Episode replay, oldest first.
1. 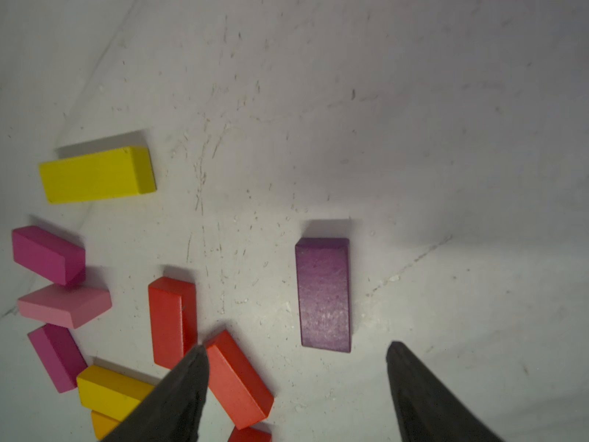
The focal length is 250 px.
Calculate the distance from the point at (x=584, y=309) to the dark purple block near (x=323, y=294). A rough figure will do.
~12 cm.
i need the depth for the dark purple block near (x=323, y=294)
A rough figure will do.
~14 cm.
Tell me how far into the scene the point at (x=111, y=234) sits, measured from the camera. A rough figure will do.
~19 cm.
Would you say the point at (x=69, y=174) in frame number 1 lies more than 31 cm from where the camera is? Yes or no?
No.
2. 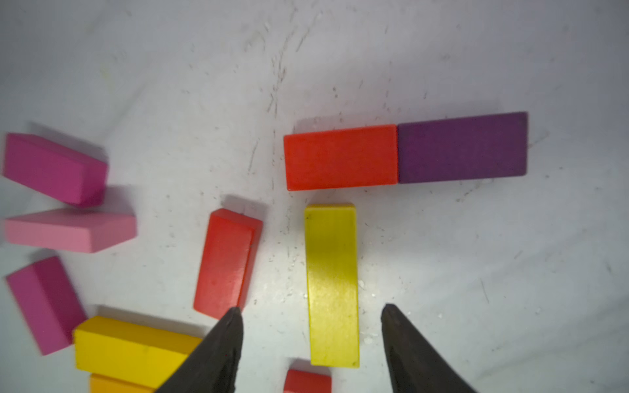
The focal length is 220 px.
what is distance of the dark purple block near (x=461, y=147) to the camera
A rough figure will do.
~11 cm.
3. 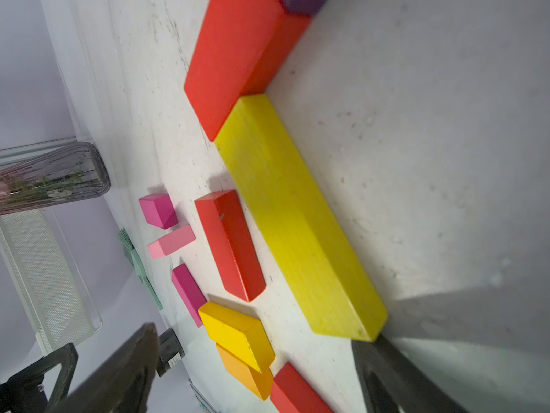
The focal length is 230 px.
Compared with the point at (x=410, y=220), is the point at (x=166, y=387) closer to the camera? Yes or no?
No.
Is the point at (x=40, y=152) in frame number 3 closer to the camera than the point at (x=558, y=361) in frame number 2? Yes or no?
No.
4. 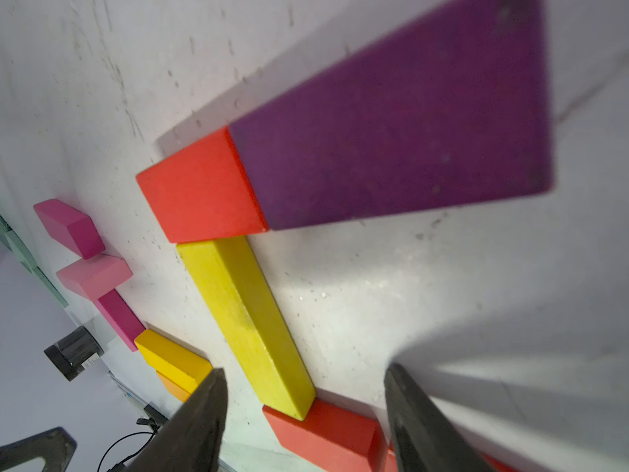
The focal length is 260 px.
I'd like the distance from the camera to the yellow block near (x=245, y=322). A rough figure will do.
~11 cm.
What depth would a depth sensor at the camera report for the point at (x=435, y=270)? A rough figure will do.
~7 cm.
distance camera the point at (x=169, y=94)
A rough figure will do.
~9 cm.
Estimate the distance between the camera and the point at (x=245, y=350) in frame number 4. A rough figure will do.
~12 cm.
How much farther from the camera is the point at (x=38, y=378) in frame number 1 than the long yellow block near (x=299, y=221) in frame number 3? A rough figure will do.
19 cm.
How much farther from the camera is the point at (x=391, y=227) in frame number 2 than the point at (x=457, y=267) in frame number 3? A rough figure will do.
6 cm.
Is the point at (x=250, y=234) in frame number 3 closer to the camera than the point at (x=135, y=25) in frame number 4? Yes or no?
No.
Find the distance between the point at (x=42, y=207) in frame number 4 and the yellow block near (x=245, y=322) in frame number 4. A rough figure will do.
~21 cm.
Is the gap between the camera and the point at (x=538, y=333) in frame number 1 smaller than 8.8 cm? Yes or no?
No.
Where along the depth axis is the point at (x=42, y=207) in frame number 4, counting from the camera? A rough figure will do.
~20 cm.
